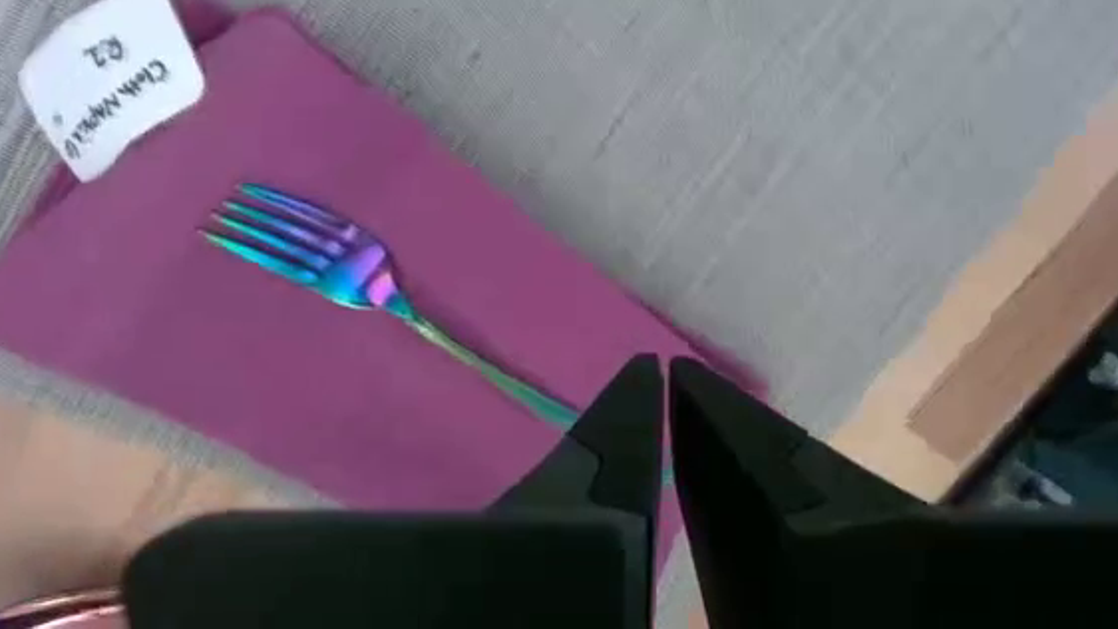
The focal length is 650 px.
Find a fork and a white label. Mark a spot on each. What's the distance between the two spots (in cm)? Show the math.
Fork: pixel (283, 233), depth ≈ 19.6 cm
White label: pixel (112, 72), depth ≈ 17.2 cm
Gap across the image ≈ 5.4 cm
Depth gap = 19.6 − 17.2 = 2.4 cm
Distance = √(gap across the image² + depth gap²) = √(5.4² + 2.4²) = 5.9 cm
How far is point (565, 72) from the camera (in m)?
0.20
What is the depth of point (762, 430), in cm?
7.6
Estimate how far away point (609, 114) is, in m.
0.21
